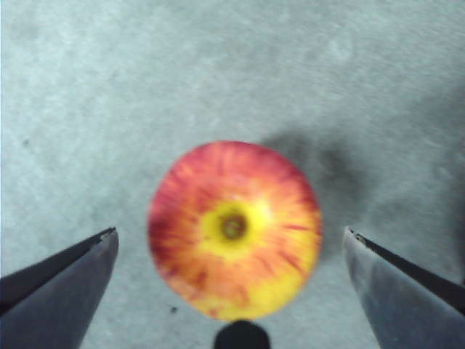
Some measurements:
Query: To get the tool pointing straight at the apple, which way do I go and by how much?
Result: Go 0.1 cm to the left and 1.3 cm up.
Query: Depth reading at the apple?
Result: 11.5 cm or so.
